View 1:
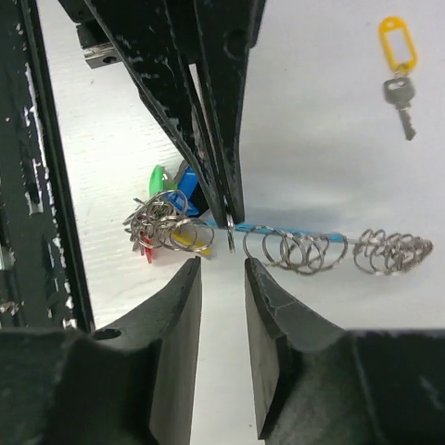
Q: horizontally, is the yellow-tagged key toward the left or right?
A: Right.
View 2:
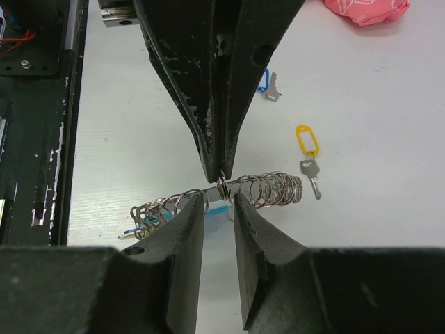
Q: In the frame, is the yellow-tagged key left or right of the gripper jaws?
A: Right.
